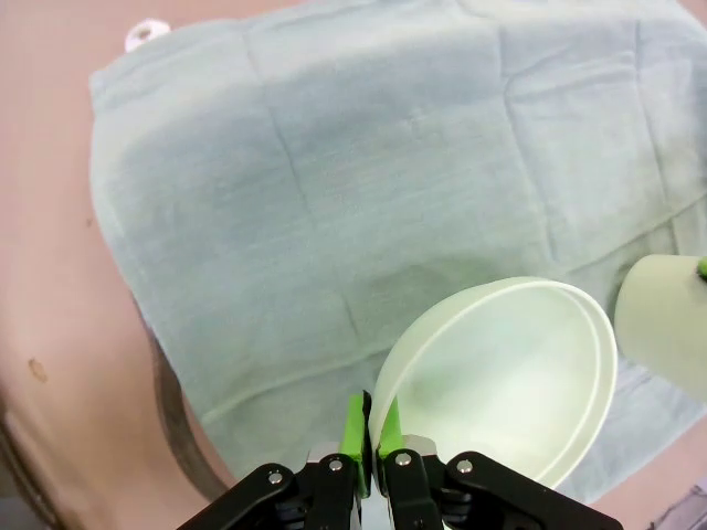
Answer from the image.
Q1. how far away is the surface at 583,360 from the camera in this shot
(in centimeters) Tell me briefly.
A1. 15.4 centimeters from the camera.

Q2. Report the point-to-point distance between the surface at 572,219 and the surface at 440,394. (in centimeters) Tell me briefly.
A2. Looks like 11.9 centimeters.

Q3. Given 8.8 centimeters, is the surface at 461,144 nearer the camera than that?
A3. No

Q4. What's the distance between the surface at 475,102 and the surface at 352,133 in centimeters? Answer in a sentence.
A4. They're about 6.7 centimeters apart.

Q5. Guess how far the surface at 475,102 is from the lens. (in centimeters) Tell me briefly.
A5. Maybe 18.1 centimeters.

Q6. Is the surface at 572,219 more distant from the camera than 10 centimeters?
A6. Yes

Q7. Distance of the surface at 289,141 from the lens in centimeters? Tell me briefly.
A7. Looks like 16.4 centimeters.

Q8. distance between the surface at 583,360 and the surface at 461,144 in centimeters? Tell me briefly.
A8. About 11.7 centimeters.

